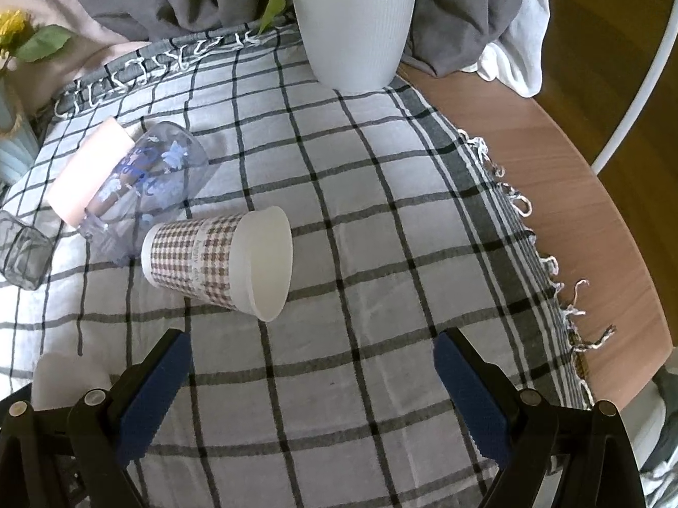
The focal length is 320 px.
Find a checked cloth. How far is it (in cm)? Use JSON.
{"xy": [314, 429], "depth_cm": 17.6}
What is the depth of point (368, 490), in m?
0.152
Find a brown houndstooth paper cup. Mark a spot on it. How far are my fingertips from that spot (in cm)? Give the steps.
Where the fingertips would meet: at (314, 329), depth ≈ 12.9 cm
Brown houndstooth paper cup: at (235, 262), depth ≈ 16.9 cm
Ahead = object depth - fingertip depth = 16.9 - 12.9 = 4.0 cm
Right of the fingertips ≈ -4.3 cm
Down from the fingertips ≈ -2.6 cm
Total distance = √(ahead² + right² + down²) = √(4.0² + (-4.3)² + (-2.6)²) = 6.4 cm
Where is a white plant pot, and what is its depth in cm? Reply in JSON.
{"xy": [354, 18], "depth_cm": 24.8}
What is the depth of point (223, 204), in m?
0.269
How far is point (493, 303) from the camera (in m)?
0.207
